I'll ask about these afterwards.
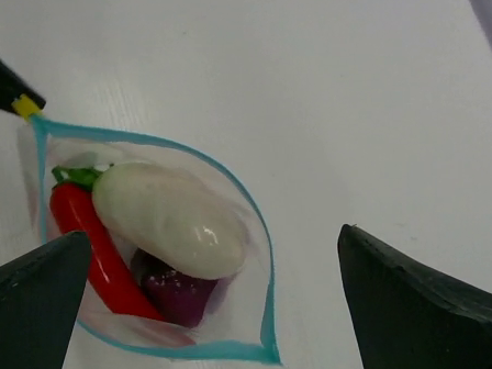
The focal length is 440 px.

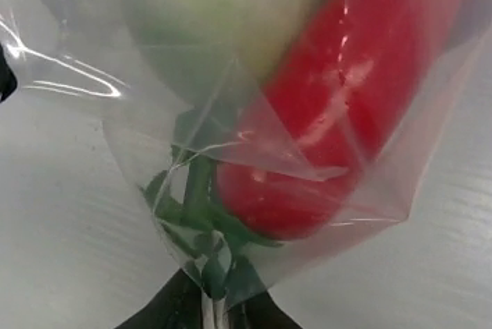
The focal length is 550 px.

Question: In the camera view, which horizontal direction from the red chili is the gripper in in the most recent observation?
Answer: left

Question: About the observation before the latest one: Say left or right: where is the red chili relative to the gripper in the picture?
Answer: left

